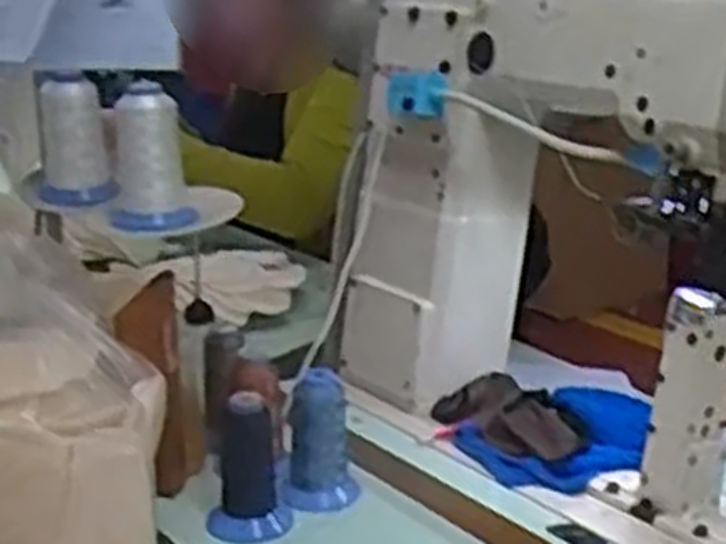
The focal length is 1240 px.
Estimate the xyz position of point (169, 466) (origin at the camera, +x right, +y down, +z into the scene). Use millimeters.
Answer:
(-159, 160, 1015)

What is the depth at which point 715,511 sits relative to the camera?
95.9 centimetres

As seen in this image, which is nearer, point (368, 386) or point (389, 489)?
point (389, 489)

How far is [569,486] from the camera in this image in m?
1.00

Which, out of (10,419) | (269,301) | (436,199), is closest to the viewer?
(10,419)

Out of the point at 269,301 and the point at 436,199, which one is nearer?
the point at 436,199

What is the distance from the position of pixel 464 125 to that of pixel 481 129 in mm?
16

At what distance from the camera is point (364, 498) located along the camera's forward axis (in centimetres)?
103.9

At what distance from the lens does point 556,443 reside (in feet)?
3.53

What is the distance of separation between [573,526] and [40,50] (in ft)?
1.93

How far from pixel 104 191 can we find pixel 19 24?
0.514ft

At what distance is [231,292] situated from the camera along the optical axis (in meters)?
1.41

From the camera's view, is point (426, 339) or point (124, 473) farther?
point (426, 339)

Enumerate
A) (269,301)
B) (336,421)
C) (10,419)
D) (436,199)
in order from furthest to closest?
1. (269,301)
2. (436,199)
3. (336,421)
4. (10,419)

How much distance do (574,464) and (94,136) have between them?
50.2 centimetres

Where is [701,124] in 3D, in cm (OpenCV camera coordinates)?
(24.3, -10.5, 89.6)

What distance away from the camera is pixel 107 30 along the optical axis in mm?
1103

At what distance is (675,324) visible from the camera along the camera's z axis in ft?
3.08

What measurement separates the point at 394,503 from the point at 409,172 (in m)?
0.30

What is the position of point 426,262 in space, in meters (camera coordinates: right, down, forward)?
(0.060, -0.008, 1.169)

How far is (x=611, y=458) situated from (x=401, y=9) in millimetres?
439

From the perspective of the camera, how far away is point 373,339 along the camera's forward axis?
1173 millimetres

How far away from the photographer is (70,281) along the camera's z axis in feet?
3.34
